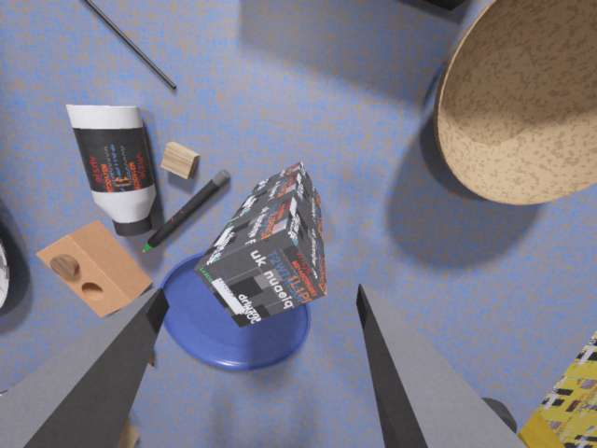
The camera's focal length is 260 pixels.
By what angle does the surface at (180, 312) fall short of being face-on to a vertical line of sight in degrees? 13
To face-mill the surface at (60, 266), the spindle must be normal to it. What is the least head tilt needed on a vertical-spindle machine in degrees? 0
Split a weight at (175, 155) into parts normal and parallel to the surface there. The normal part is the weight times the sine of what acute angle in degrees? 90
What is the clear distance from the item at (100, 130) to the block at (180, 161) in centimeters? 0.8
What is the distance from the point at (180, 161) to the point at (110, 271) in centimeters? 13.6
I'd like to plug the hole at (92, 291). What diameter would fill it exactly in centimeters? 2.3
